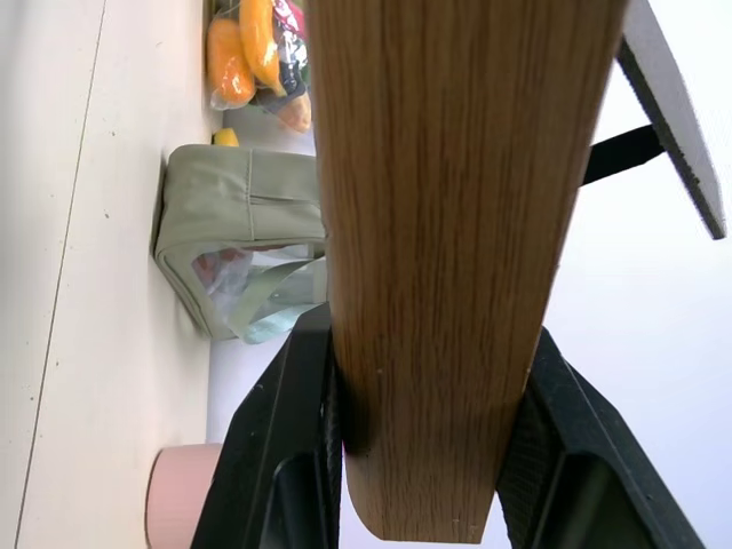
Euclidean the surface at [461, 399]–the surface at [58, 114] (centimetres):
23
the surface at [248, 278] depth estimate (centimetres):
42
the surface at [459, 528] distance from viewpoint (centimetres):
9
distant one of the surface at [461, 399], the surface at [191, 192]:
surface at [191, 192]
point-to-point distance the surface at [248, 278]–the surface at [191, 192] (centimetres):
10
